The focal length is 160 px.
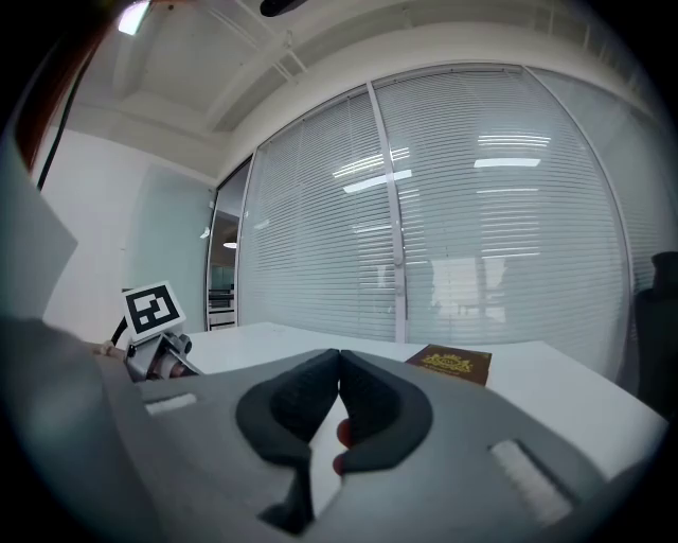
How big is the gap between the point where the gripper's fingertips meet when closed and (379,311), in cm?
50.4

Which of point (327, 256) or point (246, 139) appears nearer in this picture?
point (327, 256)

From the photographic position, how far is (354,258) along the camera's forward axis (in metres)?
0.647

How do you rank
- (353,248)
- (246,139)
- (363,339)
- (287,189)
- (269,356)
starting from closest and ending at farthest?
(269,356)
(363,339)
(353,248)
(287,189)
(246,139)

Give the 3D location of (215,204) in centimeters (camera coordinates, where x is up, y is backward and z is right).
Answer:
(80.6, -163.5, -155.2)

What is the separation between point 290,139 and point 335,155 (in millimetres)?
544

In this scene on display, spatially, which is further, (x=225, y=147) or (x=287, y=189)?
(x=225, y=147)

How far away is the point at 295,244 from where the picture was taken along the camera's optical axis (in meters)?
0.818

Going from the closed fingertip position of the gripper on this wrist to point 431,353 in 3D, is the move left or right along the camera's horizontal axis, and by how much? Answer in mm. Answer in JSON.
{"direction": "right", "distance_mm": 203}

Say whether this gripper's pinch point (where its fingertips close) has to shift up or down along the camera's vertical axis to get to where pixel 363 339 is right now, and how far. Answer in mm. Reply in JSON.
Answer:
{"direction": "down", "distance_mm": 204}

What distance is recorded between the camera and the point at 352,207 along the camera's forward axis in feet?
2.222

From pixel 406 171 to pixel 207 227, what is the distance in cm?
210.0

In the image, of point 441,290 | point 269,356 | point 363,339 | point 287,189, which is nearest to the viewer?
point 269,356

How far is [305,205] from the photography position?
81.5cm

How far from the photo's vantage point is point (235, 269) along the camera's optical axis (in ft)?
3.464

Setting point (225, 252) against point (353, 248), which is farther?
point (225, 252)

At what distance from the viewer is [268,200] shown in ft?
3.230

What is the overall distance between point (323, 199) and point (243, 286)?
794 mm

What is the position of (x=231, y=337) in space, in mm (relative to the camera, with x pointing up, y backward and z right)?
(-267, -518, -413)

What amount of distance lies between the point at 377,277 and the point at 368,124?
80.6 cm

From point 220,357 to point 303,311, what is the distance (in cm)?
42.8

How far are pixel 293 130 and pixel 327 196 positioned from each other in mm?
804

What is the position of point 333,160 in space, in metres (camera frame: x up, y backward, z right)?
(0.576, -0.761, -0.032)

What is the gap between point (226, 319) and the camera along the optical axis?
70.23 inches

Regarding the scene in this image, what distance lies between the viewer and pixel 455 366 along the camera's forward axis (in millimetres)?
220

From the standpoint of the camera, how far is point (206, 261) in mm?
1545

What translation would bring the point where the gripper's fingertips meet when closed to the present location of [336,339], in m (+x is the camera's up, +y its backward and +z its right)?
(-0.208, -0.446, -0.003)
